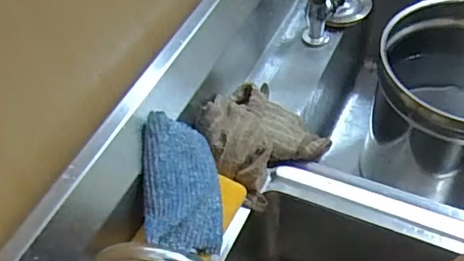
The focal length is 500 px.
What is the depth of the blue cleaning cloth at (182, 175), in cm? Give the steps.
Endpoints: (178, 120), (182, 254)
Physical size ≈ 12.3 cm
Size in the image = √((182 - 178)² + (254 - 120)²) = 134 px
Distance from the camera = focal length · physical size / size in the image = 500 · 12.3 / 134 = 45.9 cm
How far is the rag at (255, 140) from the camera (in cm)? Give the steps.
Endpoints: (216, 96), (307, 162)
Physical size ≈ 12.2 cm
Size in the image = √((307 - 216)² + (162 - 96)²) = 112 px
Distance from the camera = focal length · physical size / size in the image = 500 · 12.2 / 112 = 54.5 cm
